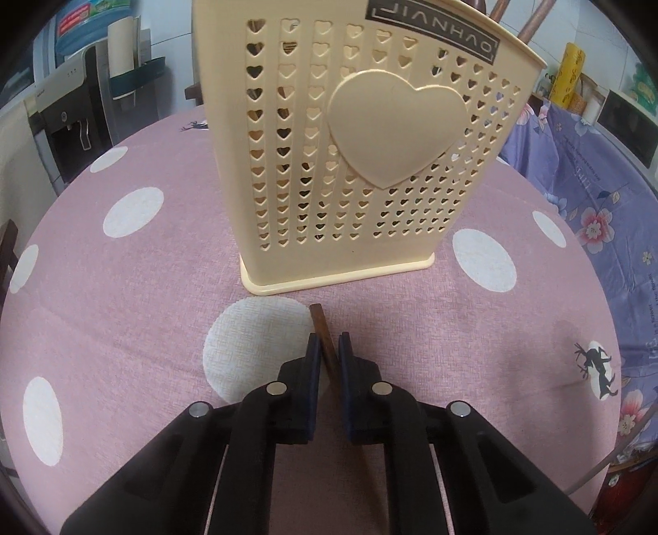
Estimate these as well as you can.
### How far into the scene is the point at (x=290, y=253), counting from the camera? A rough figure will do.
That's 5 inches.

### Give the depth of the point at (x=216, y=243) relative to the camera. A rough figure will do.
I'd estimate 6 inches.

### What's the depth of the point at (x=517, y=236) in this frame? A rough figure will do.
Around 9 inches.

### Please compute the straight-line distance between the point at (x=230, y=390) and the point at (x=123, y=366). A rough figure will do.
They're about 3 inches apart.

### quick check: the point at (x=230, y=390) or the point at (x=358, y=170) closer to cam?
I'd say the point at (x=358, y=170).

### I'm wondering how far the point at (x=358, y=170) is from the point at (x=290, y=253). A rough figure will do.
Somewhere around 2 inches.

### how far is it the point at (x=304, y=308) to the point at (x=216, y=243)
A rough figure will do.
roughly 3 inches

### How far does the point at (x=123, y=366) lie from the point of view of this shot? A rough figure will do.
Maybe 4 inches.

